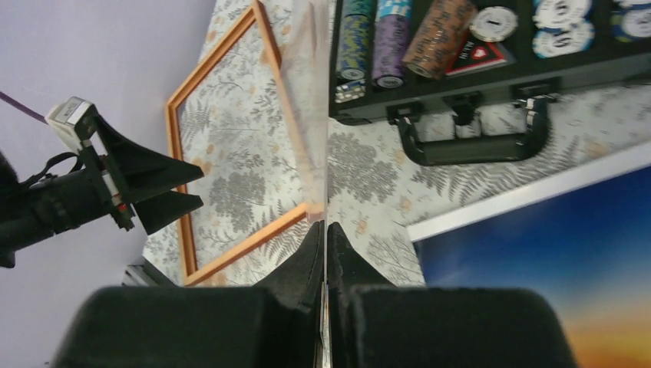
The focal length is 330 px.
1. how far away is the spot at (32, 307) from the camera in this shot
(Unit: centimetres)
Approximately 65.6 centimetres
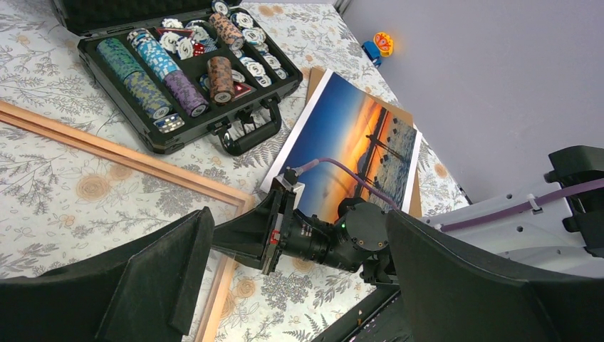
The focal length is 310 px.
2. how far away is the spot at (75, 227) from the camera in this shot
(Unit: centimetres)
Approximately 38.9 centimetres
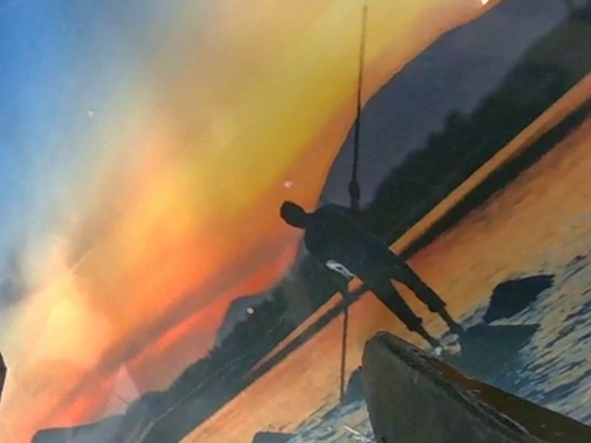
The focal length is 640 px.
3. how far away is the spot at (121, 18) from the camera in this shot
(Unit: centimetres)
Approximately 14.4 centimetres
